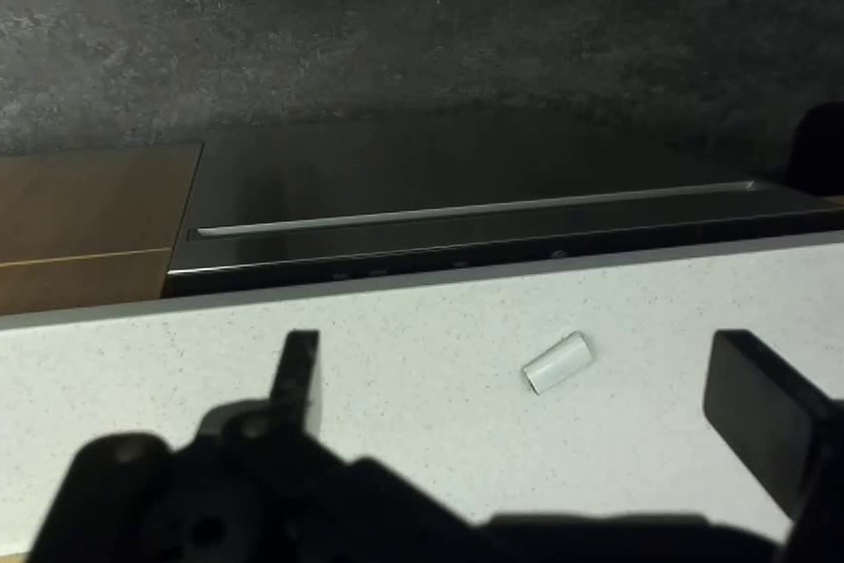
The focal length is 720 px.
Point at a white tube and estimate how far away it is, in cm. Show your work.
Pixel: (559, 364)
Endpoints: (530, 381), (587, 345)
Size in pixels = √((587 - 530)² + (381 - 345)²) = 67 px
True size ≈ 5.2 cm
Depth = focal length × true size / size in pixels = 720 × 5.2 / 67 = 55.9 cm
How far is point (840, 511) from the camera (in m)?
0.09
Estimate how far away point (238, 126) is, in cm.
128.8
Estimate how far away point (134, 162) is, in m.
0.96
